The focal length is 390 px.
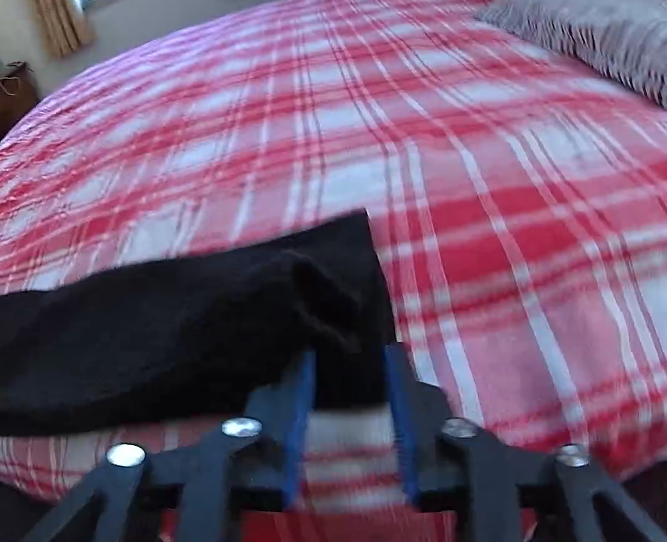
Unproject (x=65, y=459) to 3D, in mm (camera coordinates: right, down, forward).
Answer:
(-160, 115, 169)

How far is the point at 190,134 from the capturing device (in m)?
0.473

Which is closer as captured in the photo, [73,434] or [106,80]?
[73,434]

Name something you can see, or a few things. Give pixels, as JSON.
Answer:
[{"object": "pants", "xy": [191, 321]}]

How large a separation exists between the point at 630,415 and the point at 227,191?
315 millimetres

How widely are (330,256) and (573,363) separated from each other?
12.9 centimetres

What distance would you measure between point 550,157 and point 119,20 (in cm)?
269.4

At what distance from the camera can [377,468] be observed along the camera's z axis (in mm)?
132

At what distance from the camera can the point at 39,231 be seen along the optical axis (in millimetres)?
405

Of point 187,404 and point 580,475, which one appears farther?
point 187,404

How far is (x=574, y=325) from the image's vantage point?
144 mm

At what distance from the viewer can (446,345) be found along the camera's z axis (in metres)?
0.161

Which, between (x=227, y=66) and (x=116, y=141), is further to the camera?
(x=227, y=66)

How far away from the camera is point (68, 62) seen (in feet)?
6.292

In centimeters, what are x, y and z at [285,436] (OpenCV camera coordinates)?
(-1.1, 3.6, 7.8)

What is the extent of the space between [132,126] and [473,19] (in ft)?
2.252

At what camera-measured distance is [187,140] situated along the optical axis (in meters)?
0.459

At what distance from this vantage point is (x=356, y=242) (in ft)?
0.687
